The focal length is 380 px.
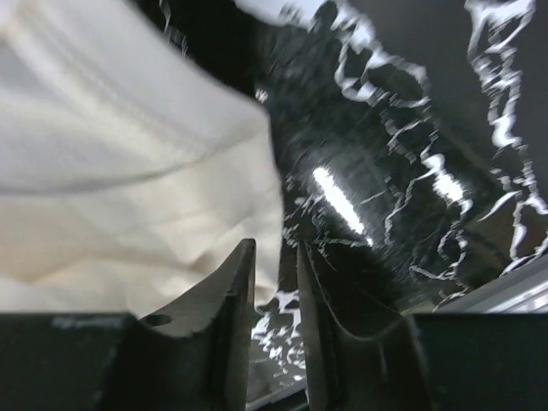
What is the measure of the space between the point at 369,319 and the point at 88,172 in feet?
0.344

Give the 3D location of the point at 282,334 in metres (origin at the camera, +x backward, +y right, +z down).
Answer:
(-0.236, 0.005, 0.079)

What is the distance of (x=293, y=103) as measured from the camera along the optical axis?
13.4cm

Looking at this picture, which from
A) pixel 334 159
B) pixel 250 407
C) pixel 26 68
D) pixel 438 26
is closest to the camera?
pixel 26 68

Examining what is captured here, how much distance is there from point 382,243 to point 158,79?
13.7 cm

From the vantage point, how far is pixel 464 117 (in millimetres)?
157

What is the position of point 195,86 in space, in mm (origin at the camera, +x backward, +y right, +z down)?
(-121, -25, -38)

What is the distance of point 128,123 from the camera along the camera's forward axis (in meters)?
0.120

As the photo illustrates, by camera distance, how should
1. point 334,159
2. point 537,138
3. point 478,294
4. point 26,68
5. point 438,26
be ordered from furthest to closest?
1. point 478,294
2. point 537,138
3. point 334,159
4. point 438,26
5. point 26,68

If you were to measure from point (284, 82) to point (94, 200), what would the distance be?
0.080m

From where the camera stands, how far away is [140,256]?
0.525 ft

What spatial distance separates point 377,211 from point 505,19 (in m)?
0.092

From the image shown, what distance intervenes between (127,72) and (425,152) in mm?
122

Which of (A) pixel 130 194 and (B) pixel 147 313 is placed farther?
(B) pixel 147 313

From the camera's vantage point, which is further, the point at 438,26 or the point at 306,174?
the point at 306,174

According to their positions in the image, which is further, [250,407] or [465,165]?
[250,407]

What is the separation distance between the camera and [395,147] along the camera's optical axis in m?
0.159

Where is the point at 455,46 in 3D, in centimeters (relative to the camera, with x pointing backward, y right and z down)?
(-13.4, 6.5, -5.7)

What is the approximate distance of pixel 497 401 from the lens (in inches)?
1.17

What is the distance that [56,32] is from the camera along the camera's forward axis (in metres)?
0.101

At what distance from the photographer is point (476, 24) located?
13.1cm

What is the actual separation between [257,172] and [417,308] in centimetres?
17.3

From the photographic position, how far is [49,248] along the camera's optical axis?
147 mm
